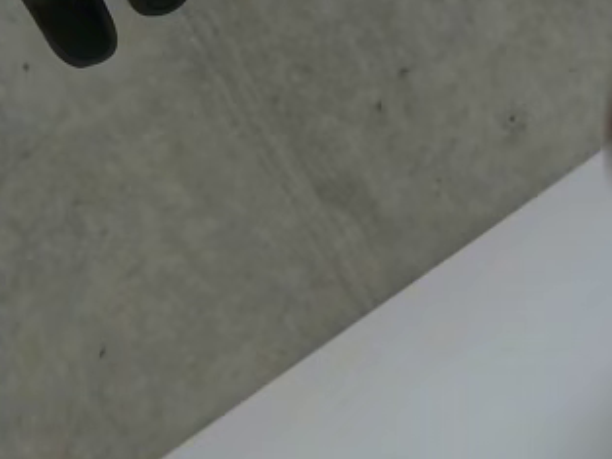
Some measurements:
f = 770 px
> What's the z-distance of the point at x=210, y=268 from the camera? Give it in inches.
About 25.6in.
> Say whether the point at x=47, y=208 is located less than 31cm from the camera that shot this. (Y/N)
N
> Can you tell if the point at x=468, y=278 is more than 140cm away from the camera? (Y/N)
N
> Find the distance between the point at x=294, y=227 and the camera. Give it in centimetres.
That's 66.8cm.
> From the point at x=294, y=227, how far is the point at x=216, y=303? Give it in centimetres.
Roughly 9.2cm.
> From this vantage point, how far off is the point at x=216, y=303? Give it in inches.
The camera is 25.7in from the point at x=216, y=303.
